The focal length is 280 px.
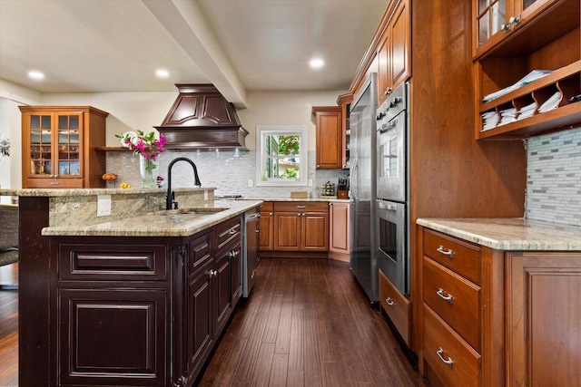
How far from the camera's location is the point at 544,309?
1.00 meters

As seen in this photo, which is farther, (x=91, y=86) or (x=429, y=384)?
(x=91, y=86)

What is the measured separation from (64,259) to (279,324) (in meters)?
1.49

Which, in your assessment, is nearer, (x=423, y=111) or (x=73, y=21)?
(x=423, y=111)

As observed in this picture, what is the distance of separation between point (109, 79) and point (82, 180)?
68.2 inches

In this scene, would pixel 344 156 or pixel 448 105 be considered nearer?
pixel 448 105

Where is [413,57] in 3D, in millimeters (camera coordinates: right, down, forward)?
(721, -798, 1659)

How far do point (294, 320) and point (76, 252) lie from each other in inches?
62.2

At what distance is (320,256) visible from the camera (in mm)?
4250

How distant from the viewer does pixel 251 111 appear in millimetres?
4875

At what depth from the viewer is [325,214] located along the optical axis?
417 cm

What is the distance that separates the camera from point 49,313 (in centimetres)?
129

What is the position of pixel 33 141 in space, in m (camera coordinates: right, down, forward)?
(-4.34, -0.87, 4.77)

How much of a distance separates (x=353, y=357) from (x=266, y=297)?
3.74 feet

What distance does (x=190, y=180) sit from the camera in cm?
499

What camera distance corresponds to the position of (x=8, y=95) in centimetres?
453

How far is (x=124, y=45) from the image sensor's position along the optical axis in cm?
334

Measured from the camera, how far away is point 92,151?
15.7 ft

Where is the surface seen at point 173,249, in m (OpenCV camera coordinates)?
(-0.53, 0.25, 1.28)

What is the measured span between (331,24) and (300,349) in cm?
299

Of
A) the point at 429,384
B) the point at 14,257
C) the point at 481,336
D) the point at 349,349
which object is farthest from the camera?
the point at 14,257

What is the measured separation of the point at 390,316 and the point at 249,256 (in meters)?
1.30

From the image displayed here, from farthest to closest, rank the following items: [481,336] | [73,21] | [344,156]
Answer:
1. [344,156]
2. [73,21]
3. [481,336]
